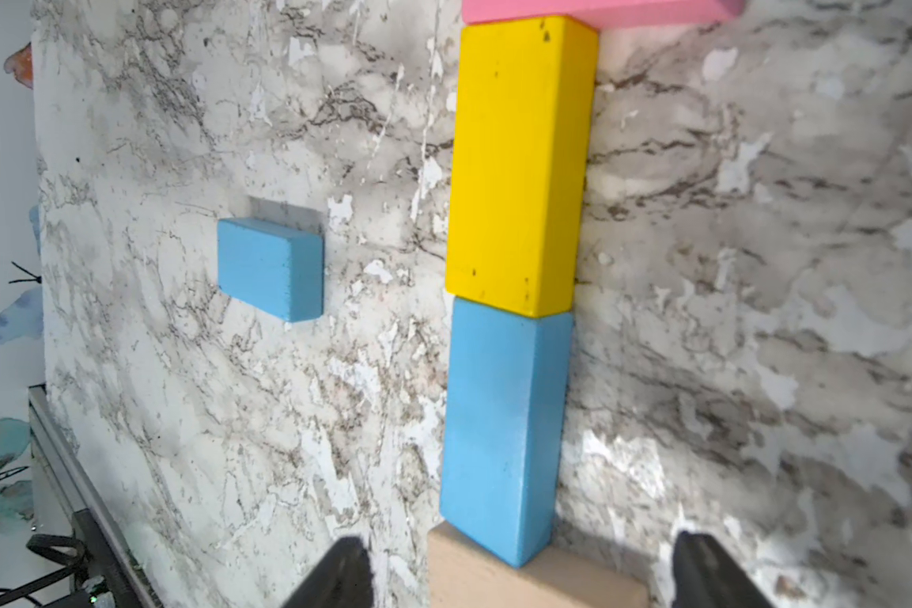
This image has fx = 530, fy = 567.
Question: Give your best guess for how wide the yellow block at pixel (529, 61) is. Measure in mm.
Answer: 31mm

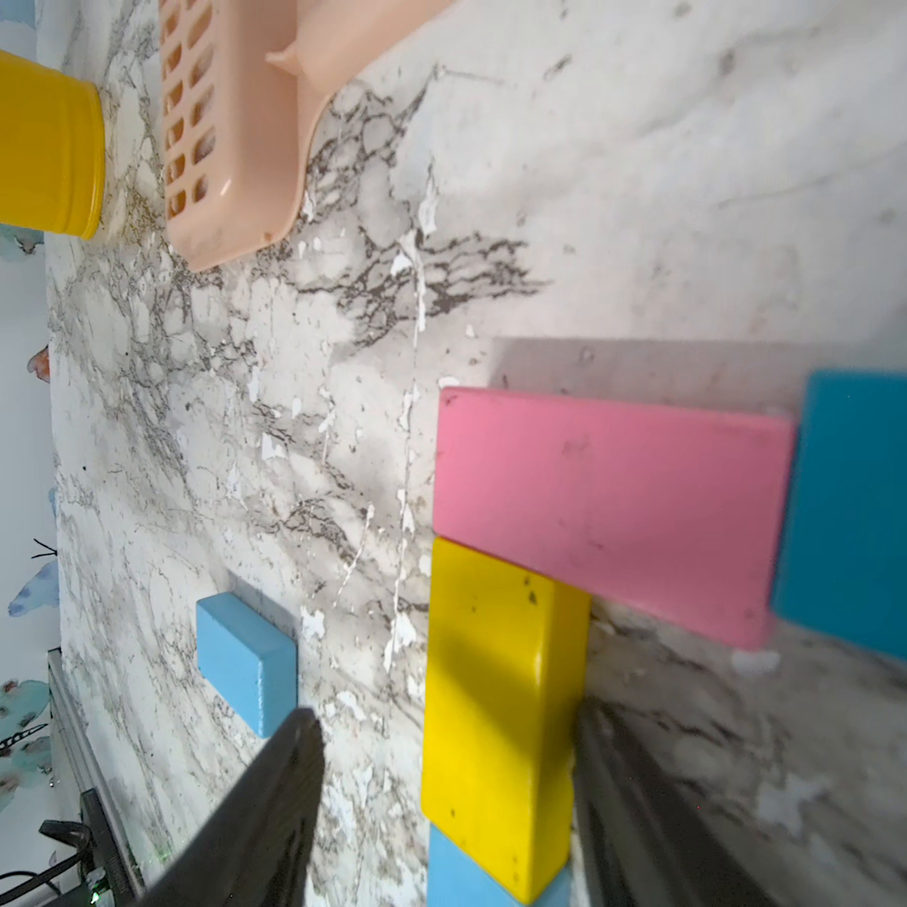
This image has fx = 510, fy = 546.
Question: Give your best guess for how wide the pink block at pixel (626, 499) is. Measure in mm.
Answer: 28mm

